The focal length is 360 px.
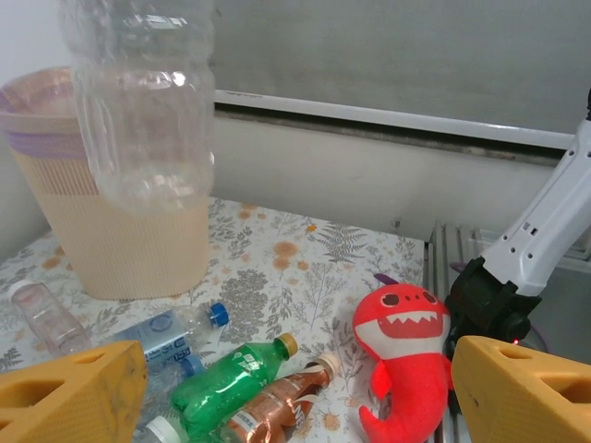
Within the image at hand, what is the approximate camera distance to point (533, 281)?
0.396 m

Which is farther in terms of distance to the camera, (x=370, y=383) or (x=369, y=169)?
(x=369, y=169)

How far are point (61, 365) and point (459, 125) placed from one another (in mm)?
758

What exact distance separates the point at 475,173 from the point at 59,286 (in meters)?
0.811

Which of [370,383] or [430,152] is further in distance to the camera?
[430,152]

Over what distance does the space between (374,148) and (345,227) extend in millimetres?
193

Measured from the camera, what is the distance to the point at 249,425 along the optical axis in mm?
358

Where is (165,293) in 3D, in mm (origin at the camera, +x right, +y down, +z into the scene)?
(-198, 112, 571)

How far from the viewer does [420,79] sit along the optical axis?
68.2cm

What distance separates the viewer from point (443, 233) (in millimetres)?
757

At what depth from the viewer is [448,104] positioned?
27.29 inches

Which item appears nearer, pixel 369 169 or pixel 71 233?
pixel 71 233

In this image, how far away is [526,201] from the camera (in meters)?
0.765

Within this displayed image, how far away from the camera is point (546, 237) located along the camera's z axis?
37.8cm

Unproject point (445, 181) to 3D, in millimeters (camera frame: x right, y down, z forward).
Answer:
(337, -88, 792)

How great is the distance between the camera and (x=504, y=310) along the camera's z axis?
405mm

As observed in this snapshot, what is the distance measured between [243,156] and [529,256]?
2.216 ft
